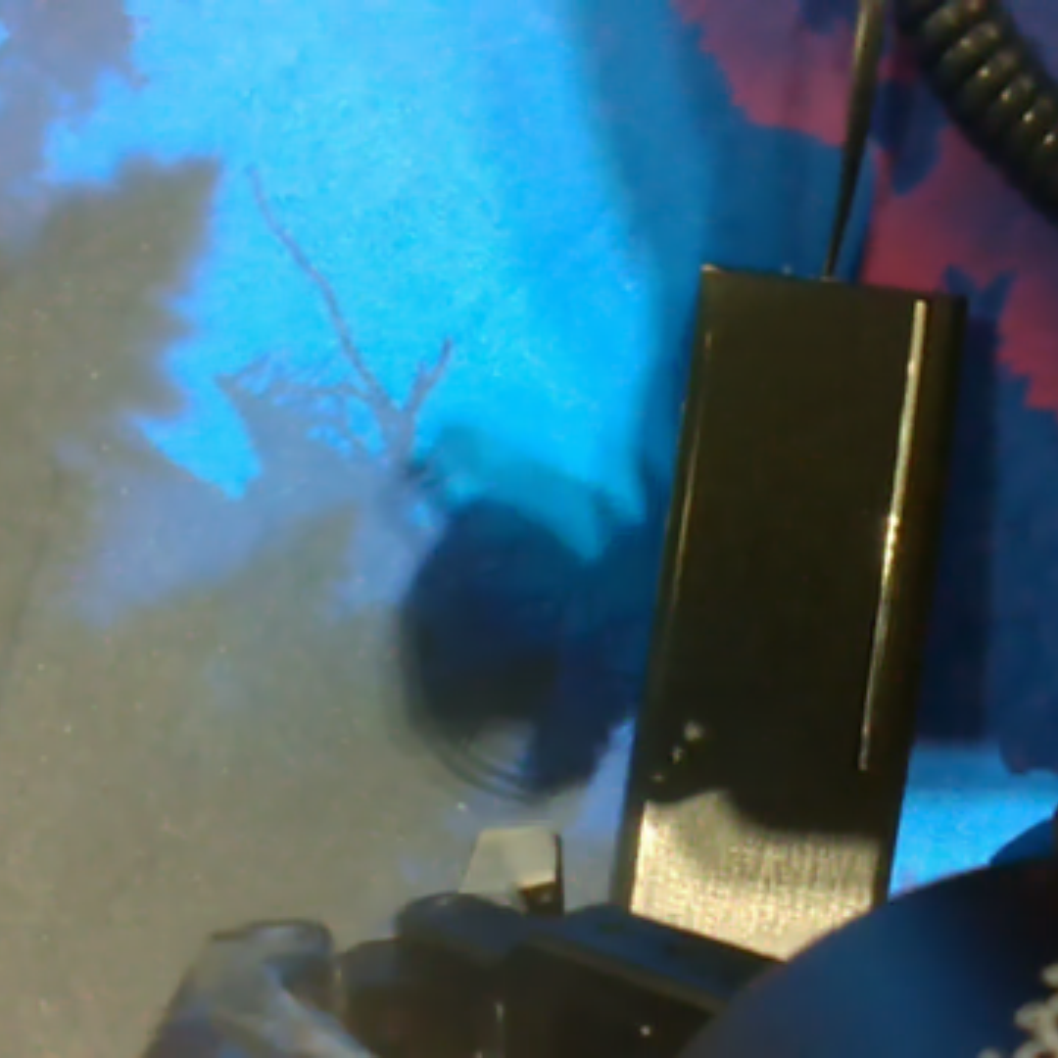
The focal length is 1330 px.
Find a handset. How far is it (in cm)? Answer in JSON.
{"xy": [792, 589], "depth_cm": 22.0}
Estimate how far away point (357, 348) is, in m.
0.245
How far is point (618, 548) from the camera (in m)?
0.248
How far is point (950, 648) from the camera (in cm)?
24.7
